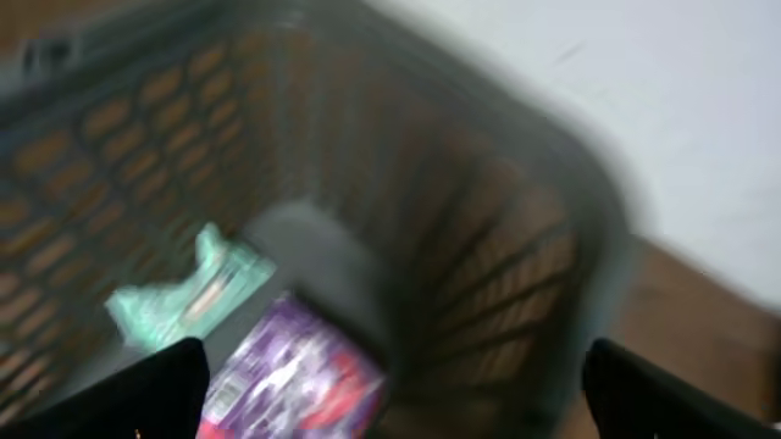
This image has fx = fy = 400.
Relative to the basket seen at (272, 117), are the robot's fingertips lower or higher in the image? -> Lower
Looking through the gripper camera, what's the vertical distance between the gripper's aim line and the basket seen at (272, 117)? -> Up: 0.2 cm
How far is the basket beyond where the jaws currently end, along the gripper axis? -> 27.2 cm
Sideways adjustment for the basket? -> Left: 10.3 cm
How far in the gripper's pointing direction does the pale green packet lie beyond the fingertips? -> 19.6 cm
